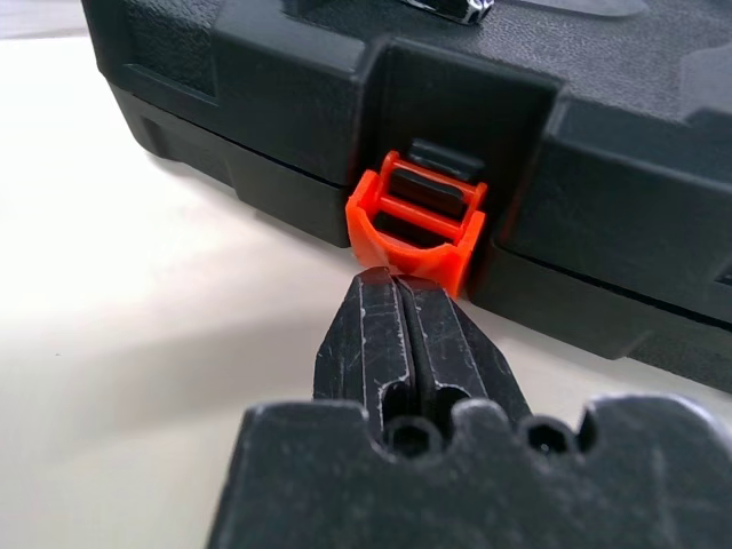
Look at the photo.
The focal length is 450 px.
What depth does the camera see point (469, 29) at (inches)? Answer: approximately 3.9 inches
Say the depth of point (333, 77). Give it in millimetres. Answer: approximately 91 millimetres
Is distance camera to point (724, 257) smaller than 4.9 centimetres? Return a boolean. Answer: false
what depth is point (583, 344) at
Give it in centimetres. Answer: approximately 10.8 centimetres
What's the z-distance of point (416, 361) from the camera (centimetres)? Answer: approximately 6.8 centimetres
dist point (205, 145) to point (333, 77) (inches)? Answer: approximately 2.0 inches
